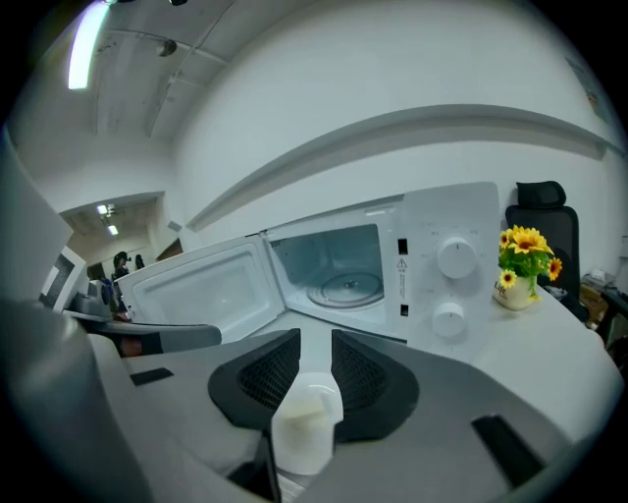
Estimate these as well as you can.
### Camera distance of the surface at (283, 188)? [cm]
Somewhere near 110.4 cm.

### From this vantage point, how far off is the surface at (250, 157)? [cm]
Roughly 98.1 cm from the viewpoint.

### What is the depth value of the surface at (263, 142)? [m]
That's 0.894 m.

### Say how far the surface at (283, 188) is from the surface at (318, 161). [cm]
Just about 34.9 cm.

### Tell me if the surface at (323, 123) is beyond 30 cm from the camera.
yes

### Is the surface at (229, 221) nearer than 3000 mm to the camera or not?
yes

